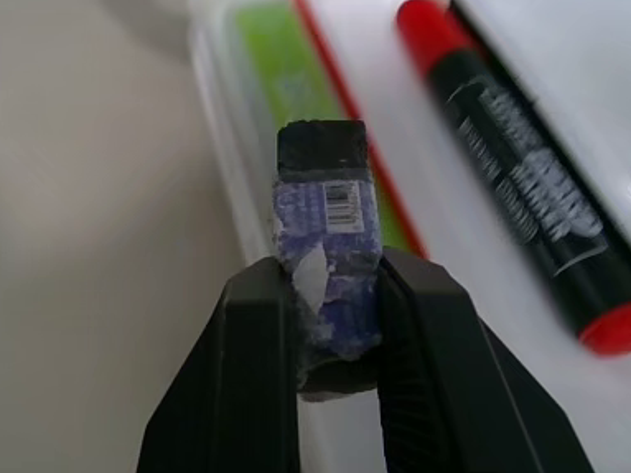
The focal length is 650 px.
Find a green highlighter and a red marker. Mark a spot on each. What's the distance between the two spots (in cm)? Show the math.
Green highlighter: pixel (287, 74), depth ≈ 19.9 cm
Red marker: pixel (605, 302), depth ≈ 14.8 cm
Difference across the image ≈ 9.6 cm
Depth difference = 19.9 - 14.8 = 5.1 cm
Total distance = √(difference across the image² + depth difference²) = √(9.6² + 5.1²) = 10.9 cm
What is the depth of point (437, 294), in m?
0.08
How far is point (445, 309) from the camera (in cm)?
7.7
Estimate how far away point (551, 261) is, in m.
0.16
